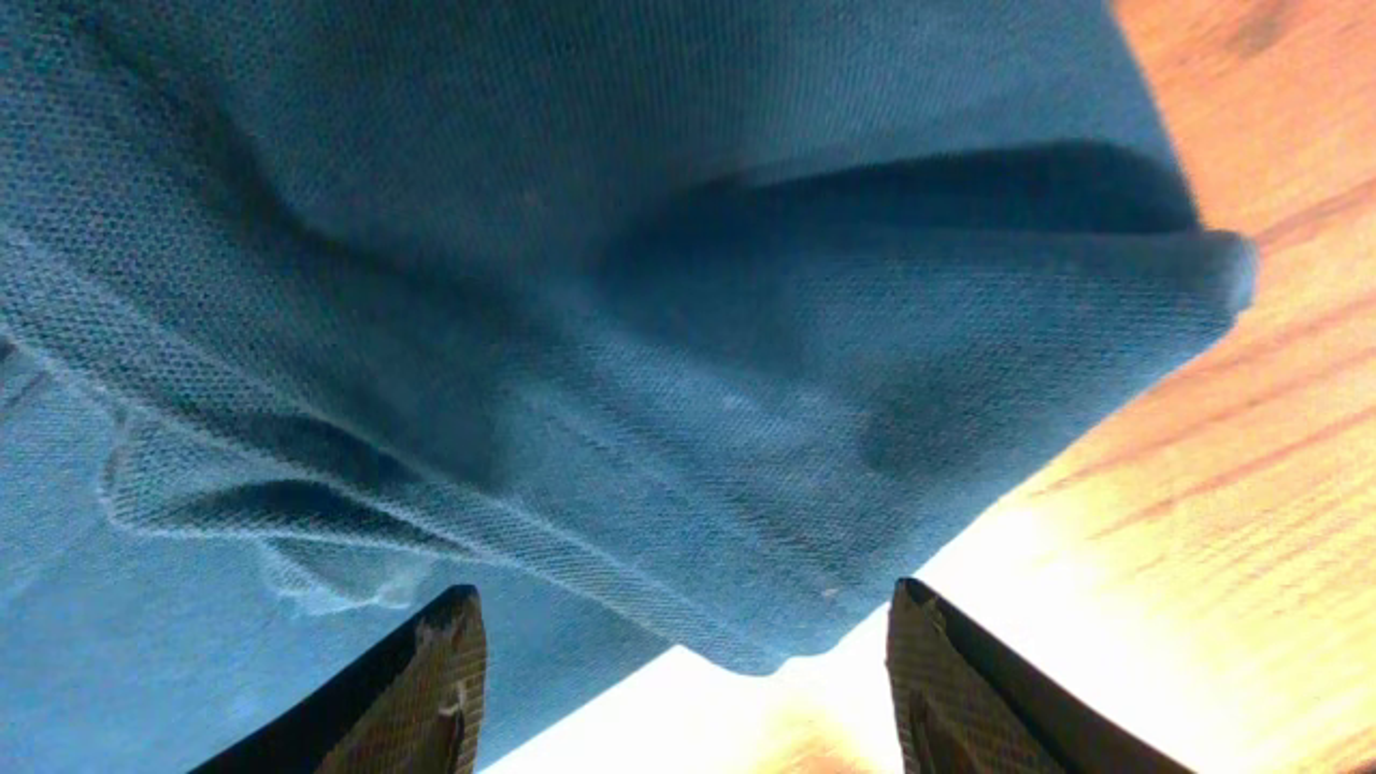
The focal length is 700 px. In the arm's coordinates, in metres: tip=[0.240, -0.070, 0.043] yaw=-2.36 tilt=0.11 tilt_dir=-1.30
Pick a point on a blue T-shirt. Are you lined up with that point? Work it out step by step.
Blue T-shirt: pixel (643, 323)
Where the gripper would land: (669, 488)
Error right in the picture ≈ -0.004 m
Error up in the picture ≈ 0.033 m
Picture right, in the arm's axes = (cos(yaw), sin(yaw)) = (cos(-2.36), sin(-2.36)) = (-0.710, -0.704)
Picture up, in the arm's axes = (-sin(yaw), cos(yaw)) = (0.704, -0.710)
Move = error right × picture right + error up × picture up = -0.004 × (-0.710, -0.704) + 0.033 × (0.704, -0.710) = (0.026, -0.021) m
Goal = tip + move = (0.240, -0.070) + (0.026, -0.021) = (0.266, -0.091) m
Distance to move = √(0.026² + (-0.021)²) = 0.033 m
Lined up (within 0.02 m)? 0.033 ≥ 0.02, so no
